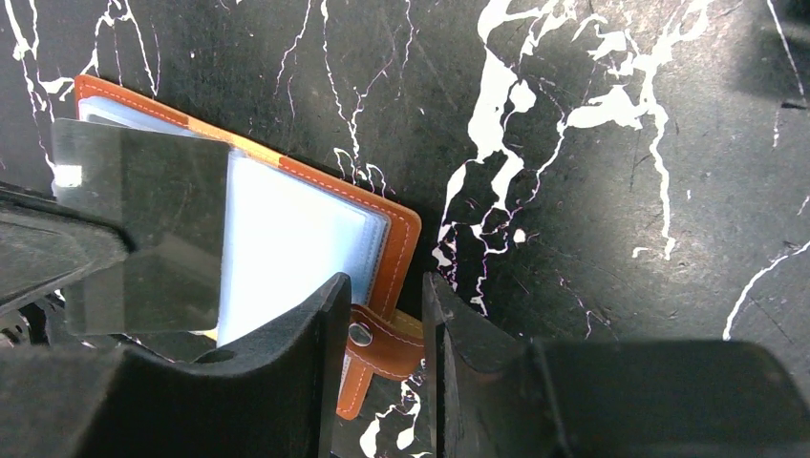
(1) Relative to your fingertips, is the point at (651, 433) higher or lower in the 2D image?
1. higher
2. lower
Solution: 2
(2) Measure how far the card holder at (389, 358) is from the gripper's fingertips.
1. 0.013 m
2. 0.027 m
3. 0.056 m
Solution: 2
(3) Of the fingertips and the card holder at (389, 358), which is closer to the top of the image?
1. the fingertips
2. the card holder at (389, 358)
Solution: 1
